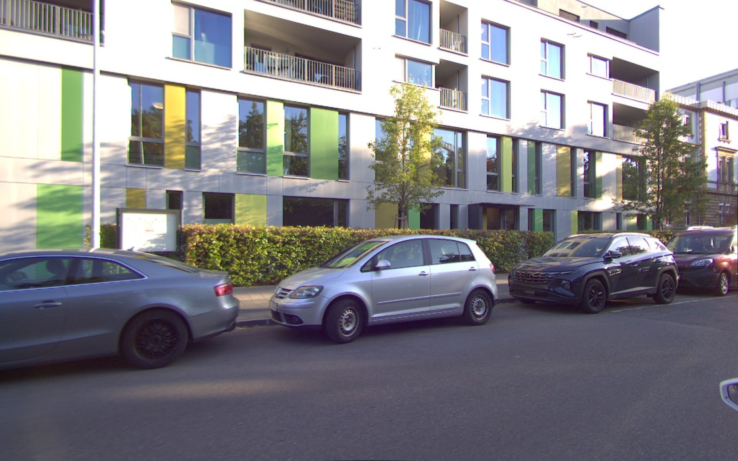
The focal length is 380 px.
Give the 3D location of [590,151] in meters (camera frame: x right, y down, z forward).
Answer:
(13.95, -5.04, 24.14)

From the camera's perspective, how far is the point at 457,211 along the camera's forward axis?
19.3 m

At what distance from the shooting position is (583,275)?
25.1 ft

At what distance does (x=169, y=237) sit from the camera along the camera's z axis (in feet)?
33.4

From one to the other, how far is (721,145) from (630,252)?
35809 mm

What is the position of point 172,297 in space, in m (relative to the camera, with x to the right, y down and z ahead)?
(-2.36, 0.73, 4.48)

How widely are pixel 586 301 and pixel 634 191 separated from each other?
801 inches

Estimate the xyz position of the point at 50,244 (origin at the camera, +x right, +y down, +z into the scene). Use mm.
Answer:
(-10316, 340, 12143)

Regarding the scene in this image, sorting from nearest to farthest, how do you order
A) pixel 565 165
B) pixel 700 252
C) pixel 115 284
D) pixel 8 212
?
pixel 115 284 → pixel 700 252 → pixel 8 212 → pixel 565 165

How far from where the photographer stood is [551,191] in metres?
22.4

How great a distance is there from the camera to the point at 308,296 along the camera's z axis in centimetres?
546

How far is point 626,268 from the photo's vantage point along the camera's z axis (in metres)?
8.43

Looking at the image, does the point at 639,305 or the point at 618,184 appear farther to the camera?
the point at 618,184

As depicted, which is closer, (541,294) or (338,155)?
(541,294)

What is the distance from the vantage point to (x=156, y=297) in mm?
4409

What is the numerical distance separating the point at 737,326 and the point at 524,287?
3.36 m

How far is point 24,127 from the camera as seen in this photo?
1187 cm

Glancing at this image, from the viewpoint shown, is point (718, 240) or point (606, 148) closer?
point (718, 240)

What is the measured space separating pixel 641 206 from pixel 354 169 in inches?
857

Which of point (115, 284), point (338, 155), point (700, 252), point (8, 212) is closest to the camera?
point (115, 284)

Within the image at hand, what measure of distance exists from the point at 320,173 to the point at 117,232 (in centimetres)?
816

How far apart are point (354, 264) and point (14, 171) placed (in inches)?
498

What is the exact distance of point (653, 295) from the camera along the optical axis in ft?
29.3
